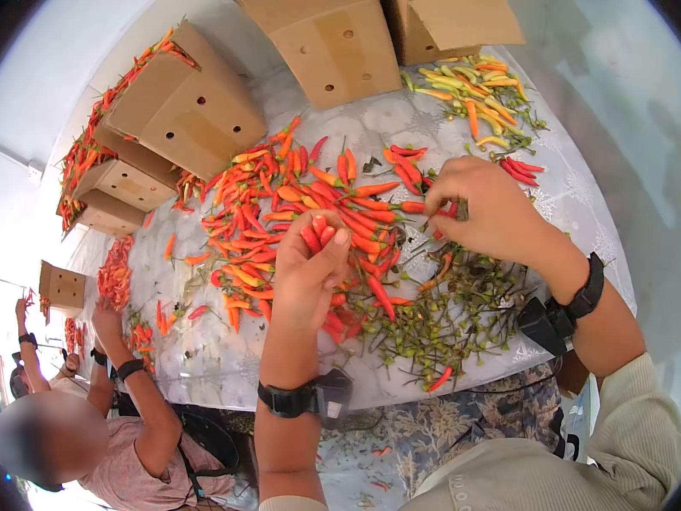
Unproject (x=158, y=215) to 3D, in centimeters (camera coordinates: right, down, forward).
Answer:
(-42.9, -9.7, 50.5)

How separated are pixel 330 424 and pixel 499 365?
3.027ft

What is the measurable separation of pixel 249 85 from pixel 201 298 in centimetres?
47.2

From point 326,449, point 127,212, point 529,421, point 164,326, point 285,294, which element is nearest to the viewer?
point 285,294

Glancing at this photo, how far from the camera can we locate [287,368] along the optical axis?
0.236 m

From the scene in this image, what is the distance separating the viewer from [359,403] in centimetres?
26.5

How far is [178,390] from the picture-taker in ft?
1.189

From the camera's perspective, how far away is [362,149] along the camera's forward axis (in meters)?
0.349

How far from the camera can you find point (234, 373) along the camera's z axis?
331mm

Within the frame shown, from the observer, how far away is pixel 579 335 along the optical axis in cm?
17.1

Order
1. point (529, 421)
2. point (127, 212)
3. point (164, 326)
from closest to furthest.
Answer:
1. point (529, 421)
2. point (164, 326)
3. point (127, 212)

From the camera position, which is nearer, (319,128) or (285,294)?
(285,294)

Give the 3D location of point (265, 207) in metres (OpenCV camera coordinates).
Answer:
(-0.112, -0.072, 0.380)

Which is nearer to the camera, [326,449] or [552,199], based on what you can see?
[552,199]

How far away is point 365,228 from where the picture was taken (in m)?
0.307

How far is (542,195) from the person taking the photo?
0.815ft

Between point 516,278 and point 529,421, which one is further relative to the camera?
point 529,421

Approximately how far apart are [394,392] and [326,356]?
9.0 centimetres

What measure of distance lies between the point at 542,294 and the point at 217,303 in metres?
0.442

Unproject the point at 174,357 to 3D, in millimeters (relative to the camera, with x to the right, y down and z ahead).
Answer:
(-306, 183, 383)

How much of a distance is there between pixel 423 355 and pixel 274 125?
0.443 metres

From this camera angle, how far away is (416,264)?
0.287 metres

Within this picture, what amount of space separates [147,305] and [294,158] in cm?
43.4
